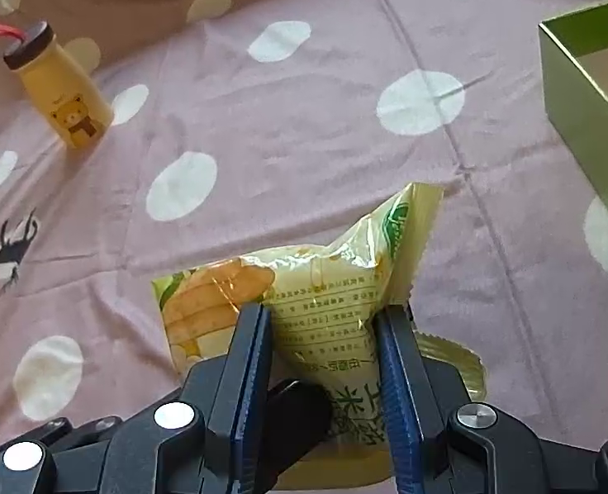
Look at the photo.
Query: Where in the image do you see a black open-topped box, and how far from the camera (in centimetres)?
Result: I can't spot any black open-topped box.
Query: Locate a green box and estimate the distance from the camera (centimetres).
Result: (596, 119), 22.0 cm
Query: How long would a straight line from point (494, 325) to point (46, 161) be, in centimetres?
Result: A straight line from point (494, 325) to point (46, 161) would be 49.8 cm long.
